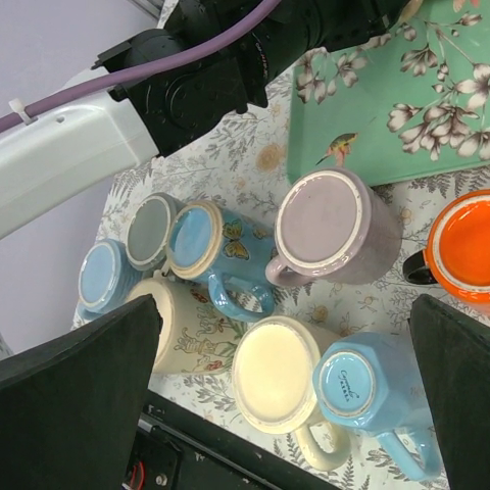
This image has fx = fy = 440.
Operator: Answer with one object name: which is farther from the gripper's fingertips, the lilac mug at (337, 224) or the beige mug at (199, 337)?
Robot: beige mug
Operator: Tell me if the gripper is on the right or left side of the blue mug at (219, 244) as shown in the photo.
Robot: right
Operator: Starting from the blue mug at (219, 244), which way in the image do you go to reach the beige mug at (199, 337): up or down?
Robot: down
Operator: Does pushing the gripper 30 cm ahead make its fingertips overshoot the blue mug at (219, 244)? (Y/N)
Robot: Y
